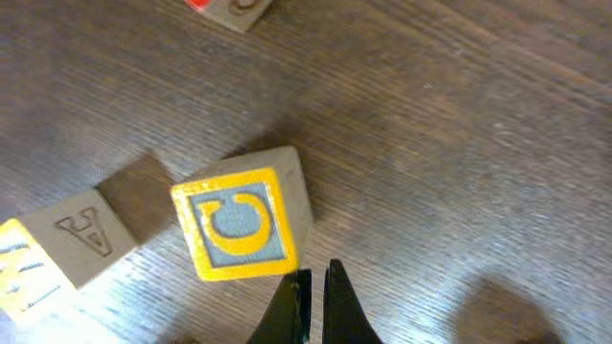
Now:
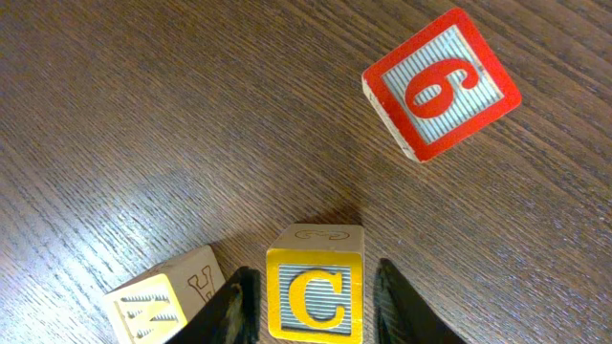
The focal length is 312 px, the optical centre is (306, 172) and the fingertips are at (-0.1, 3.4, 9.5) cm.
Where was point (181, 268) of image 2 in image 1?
[43, 211]
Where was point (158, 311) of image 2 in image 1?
[21, 260]
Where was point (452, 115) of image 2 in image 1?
out of view
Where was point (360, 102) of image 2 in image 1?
out of view
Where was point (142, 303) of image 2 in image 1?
[5, 255]
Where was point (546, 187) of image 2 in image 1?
[395, 31]
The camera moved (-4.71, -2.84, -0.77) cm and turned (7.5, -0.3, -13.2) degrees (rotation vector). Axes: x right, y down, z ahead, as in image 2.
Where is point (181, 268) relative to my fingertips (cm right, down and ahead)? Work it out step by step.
Same point in image 1: (43, 211)
Lens distortion: small
With the camera's turn undone = (43, 211) rotated by (-7.5, 0.3, 13.2) degrees = (36, 191)
Disparity in x = 36 - 181 = -145 px
Pixels from centre = 36 - 306 = -270 px
Depth = (focal length * move right - pixels from centre * move ahead) / disparity = (312 * (-4.71) - (-270) * (-0.77)) / (-145) = (-1469.52 - 207.9) / (-145) = -1677.42 / (-145) = 11.6 cm
Right of the camera = (x - centre x) * depth / focal length = (181 - 306) * 11.6 / 312 = -4.6 cm
Down from the camera = (y - centre y) * depth / focal length = (268 - 172) * 11.6 / 312 = 3.6 cm
Offset = (right, down, depth) - fingertips = (-4.6, 3.6, 11.6) - (-0.1, 3.4, 9.5) = (-4.5, 0.2, 2.1) cm
Is that point where the fingertips would close? no
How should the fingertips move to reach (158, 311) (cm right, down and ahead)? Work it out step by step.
Same point in image 1: (21, 260)
Lens distortion: small
With the camera's turn undone = (21, 260) rotated by (-7.5, 0.3, 13.2) degrees = (-3, 234)
Disparity in x = -3 - 158 = -161 px
Pixels from centre = -3 - 306 = -309 px
Depth = (focal length * move right - pixels from centre * move ahead) / disparity = (312 * (-4.71) - (-309) * (-0.77)) / (-161) = (-1469.52 - 237.93) / (-161) = -1707.45 / (-161) = 10.6 cm
Right of the camera = (x - centre x) * depth / focal length = (158 - 306) * 10.6 / 312 = -5.0 cm
Down from the camera = (y - centre y) * depth / focal length = (311 - 172) * 10.6 / 312 = 4.7 cm
Offset = (right, down, depth) - fingertips = (-5.0, 4.7, 10.6) - (-0.1, 3.4, 9.5) = (-4.9, 1.3, 1.1) cm
Is that point where the fingertips would close? no
